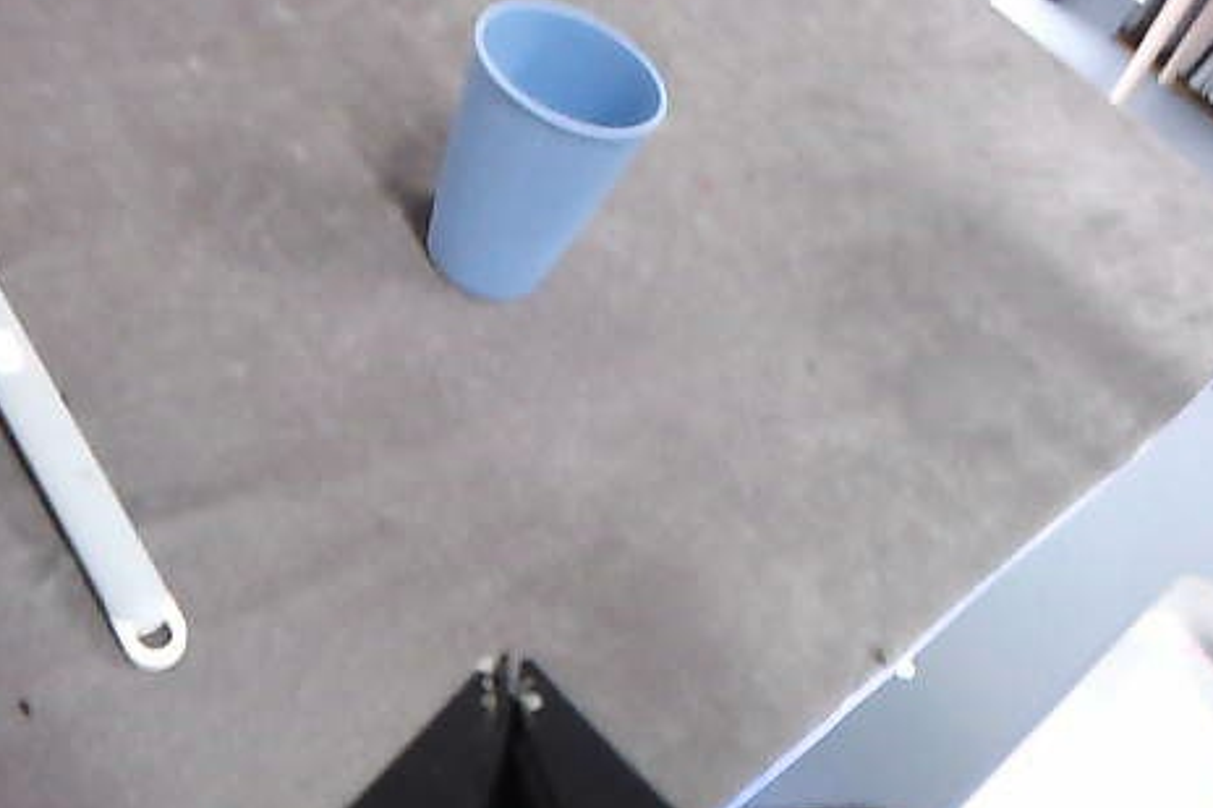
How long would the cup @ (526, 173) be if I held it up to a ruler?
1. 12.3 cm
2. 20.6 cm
1
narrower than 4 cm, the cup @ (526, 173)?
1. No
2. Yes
1
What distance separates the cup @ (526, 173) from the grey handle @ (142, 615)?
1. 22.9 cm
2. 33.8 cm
1
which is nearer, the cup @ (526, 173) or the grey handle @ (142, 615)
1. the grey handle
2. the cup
1
